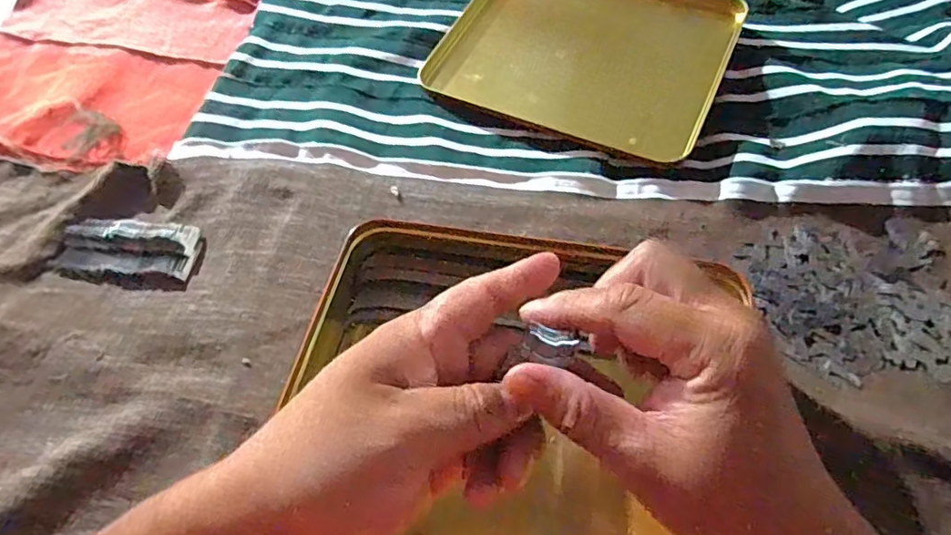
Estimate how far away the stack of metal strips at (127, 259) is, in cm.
41.5
